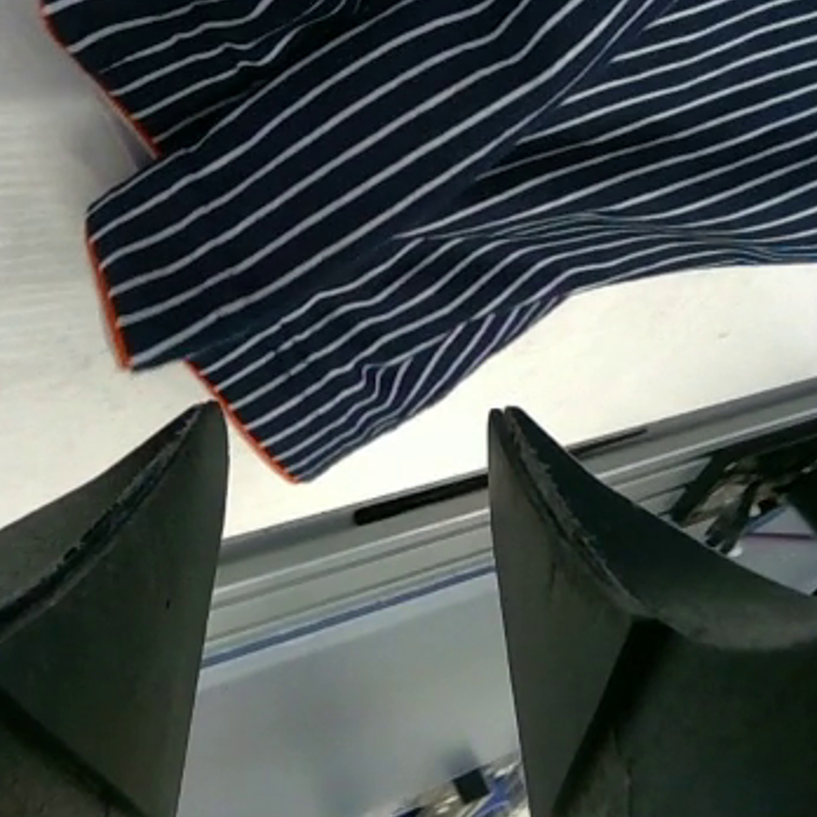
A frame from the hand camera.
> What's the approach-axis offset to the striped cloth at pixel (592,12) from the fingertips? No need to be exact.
3 inches
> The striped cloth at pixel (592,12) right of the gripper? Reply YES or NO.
YES
